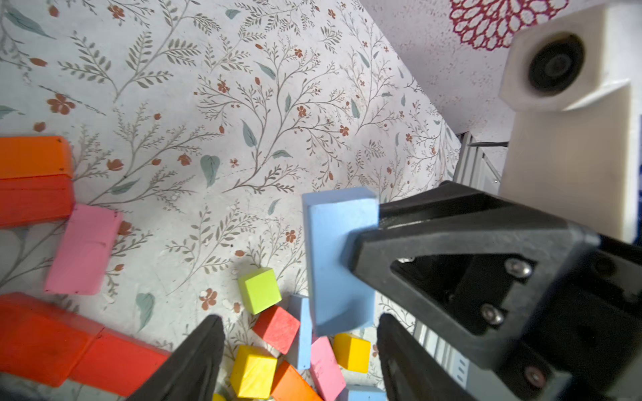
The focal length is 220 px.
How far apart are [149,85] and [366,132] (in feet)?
0.941

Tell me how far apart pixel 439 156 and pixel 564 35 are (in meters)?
0.420

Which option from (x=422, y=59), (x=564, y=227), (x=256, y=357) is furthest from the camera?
(x=422, y=59)

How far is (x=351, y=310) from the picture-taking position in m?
0.102

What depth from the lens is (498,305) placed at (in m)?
0.089

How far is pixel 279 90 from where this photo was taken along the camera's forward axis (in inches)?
11.34

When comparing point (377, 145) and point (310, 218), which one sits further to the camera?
point (377, 145)

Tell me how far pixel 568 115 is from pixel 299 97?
25.6cm

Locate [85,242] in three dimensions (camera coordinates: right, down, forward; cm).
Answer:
(-16.0, 3.0, 16.3)

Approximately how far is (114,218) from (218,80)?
0.546 feet

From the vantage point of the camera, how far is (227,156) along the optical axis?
23.9 cm

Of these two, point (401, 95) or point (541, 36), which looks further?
point (401, 95)

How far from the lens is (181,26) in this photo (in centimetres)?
24.2

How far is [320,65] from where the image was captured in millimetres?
335

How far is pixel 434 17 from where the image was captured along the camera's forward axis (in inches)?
18.85

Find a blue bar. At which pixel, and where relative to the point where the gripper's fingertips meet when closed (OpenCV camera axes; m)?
(333, 250), offset (0.012, -0.031, -0.003)

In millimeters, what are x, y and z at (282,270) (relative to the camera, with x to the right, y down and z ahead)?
(-25, 73, 244)

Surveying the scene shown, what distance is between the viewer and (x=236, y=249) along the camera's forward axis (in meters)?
0.226
